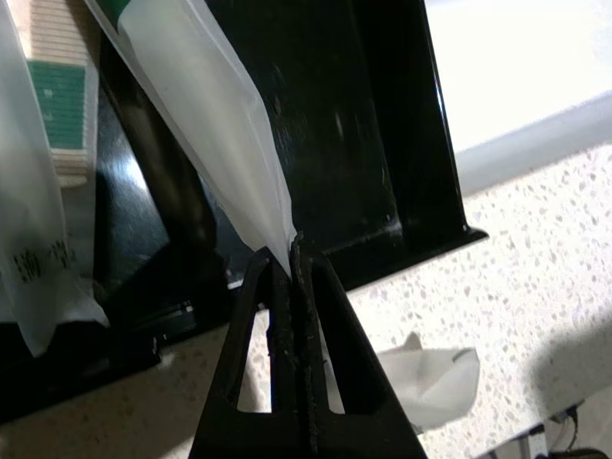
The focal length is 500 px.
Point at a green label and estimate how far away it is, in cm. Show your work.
Location: (58, 78)
Opposite edges: (56, 63), (56, 147)
Apparent span = 147 − 63 = 84 px
Actual span ≈ 2.9 cm
Distance from the camera = focal length × actual span / apparent span = 500 × 2.9 / 84 = 17.3 cm
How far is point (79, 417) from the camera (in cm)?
20.2
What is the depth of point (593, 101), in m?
0.401
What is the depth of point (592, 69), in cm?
40.6
